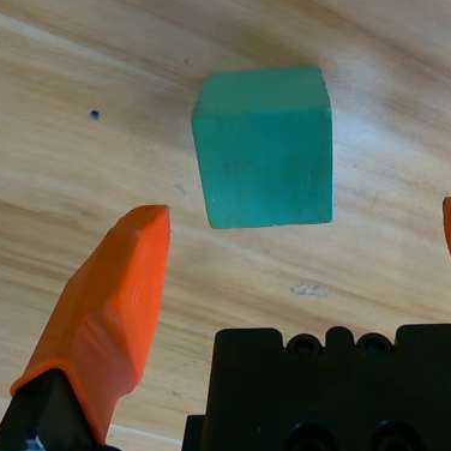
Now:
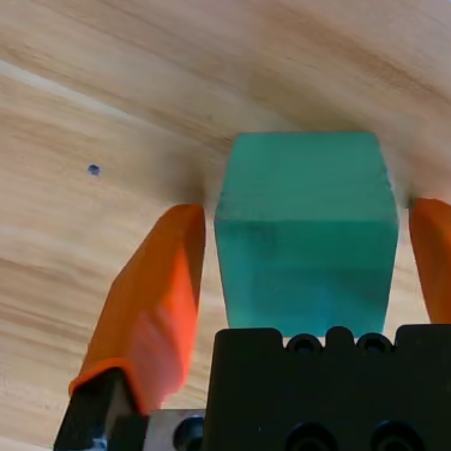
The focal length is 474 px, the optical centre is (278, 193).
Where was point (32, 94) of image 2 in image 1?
[44, 49]
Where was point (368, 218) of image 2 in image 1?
[308, 107]
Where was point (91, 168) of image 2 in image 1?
[92, 113]
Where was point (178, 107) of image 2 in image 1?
[161, 54]
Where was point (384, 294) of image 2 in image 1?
[328, 175]
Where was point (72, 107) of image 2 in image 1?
[76, 59]
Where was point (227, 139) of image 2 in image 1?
[202, 80]
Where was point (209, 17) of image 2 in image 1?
out of view
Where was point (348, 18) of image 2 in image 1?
out of view
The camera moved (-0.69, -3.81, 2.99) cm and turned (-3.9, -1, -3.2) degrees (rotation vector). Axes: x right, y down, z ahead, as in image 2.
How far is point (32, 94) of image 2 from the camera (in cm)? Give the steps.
In image 1: (44, 49)
Lens distortion: small
Corrected for the turn = (44, 49) rotated by (3.9, 1, 3.2) degrees = (58, 1)
Parallax in y = 1 - 94 = -93 px
Pixels from centre = 1 - 193 = -192 px
Depth = (focal length × move down - pixels from centre × move ahead) / parallax = (474 × (-3.81) - (-192) × 2.99) / (-93) = (-1805.94 - (-574.08)) / (-93) = -1231.86 / (-93) = 13.2 cm
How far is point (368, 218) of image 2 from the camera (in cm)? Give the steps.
In image 1: (308, 107)
Lens distortion: small
Corrected for the turn = (308, 107) rotated by (3.9, 1, 3.2) degrees = (323, 75)
Parallax in y = 75 - 218 = -143 px
Pixels from centre = 75 - 193 = -118 px
Depth = (focal length × move down - pixels from centre × move ahead) / parallax = (474 × (-3.81) - (-118) × 2.99) / (-143) = (-1805.94 - (-352.82)) / (-143) = -1453.12 / (-143) = 10.2 cm
